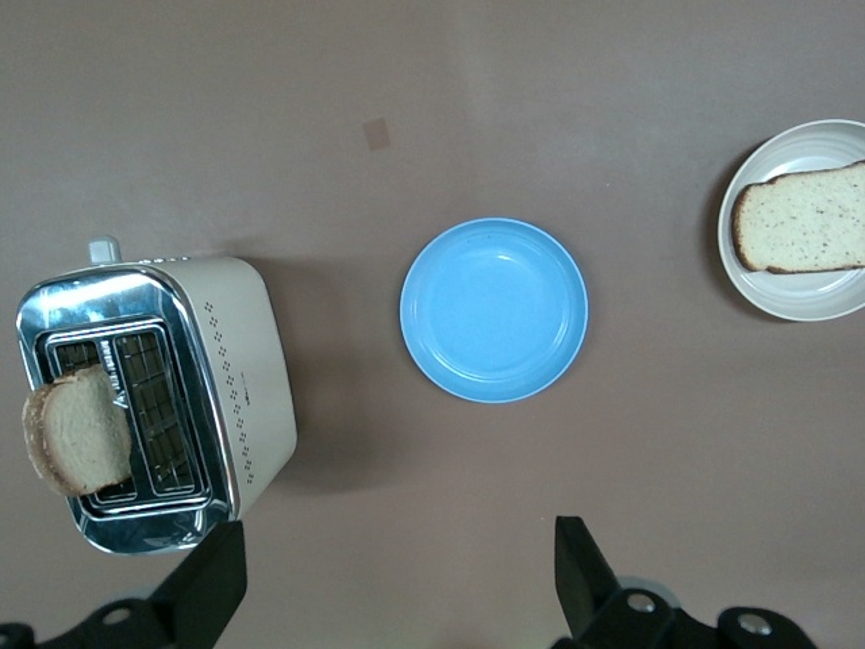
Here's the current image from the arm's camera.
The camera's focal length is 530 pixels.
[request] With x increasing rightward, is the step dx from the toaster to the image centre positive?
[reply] yes
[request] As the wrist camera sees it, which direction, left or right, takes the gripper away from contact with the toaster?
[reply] right
